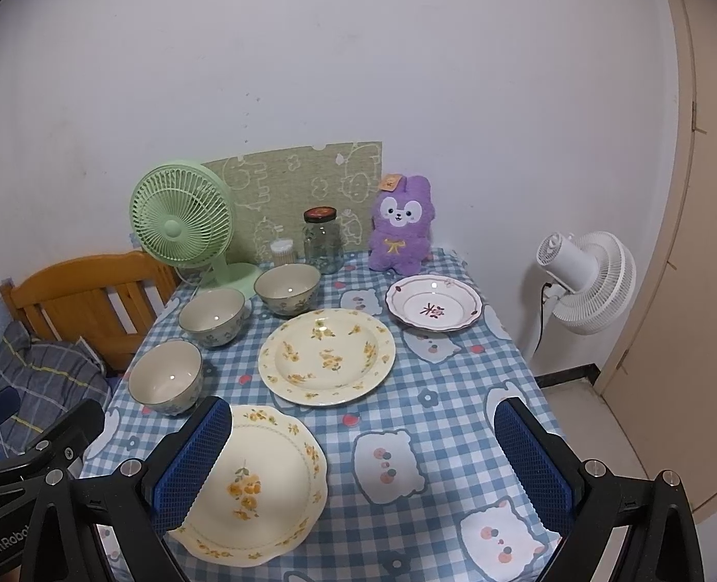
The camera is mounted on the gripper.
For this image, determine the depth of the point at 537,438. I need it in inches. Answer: Around 3.1 in.
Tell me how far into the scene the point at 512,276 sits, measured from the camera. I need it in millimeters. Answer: The depth is 876 mm.
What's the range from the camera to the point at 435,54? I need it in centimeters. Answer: About 54.3 cm.
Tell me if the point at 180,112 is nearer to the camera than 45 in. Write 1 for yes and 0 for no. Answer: 1
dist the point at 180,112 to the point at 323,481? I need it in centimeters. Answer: The distance is about 76.6 cm.
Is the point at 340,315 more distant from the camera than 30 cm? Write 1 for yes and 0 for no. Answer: 1
